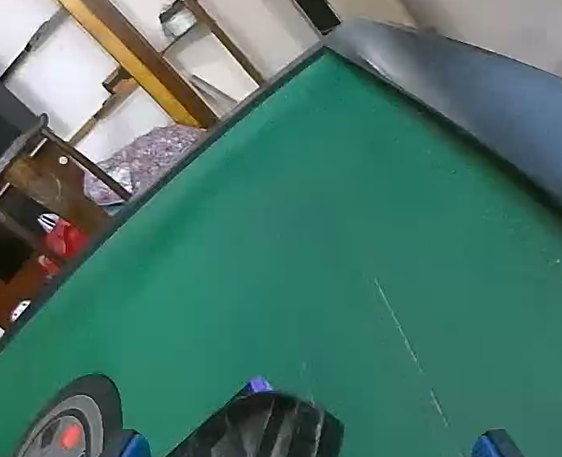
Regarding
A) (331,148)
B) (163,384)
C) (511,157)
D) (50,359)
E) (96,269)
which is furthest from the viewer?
(96,269)

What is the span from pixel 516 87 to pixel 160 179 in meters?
0.488

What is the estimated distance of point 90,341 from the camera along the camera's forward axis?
0.427 meters

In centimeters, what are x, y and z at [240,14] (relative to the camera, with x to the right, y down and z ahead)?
(-18.8, -96.2, 206.2)

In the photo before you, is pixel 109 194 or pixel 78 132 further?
pixel 78 132

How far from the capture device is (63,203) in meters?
1.529

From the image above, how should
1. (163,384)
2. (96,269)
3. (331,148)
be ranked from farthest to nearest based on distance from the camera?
(96,269) → (331,148) → (163,384)

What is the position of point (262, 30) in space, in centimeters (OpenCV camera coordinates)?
(-9.1, -89.5, 210.2)

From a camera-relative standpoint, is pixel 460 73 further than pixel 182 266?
No

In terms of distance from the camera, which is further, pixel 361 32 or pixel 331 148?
pixel 361 32

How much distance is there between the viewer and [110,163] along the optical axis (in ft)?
6.667

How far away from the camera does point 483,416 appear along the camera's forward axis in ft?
0.472

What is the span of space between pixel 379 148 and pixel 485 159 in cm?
9.2

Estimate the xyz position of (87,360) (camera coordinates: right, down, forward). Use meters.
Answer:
(-0.174, 0.112, 0.404)

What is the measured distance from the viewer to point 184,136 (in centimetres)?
206.5

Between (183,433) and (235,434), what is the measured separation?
79mm

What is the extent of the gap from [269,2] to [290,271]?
6.765 ft

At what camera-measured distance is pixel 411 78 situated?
1.120ft

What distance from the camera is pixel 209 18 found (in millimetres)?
1916

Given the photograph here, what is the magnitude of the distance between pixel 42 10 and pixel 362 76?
6.729ft

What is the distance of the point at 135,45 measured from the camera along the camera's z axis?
1982mm

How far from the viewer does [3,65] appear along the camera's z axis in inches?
76.97

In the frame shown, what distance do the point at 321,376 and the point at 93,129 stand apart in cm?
225.2
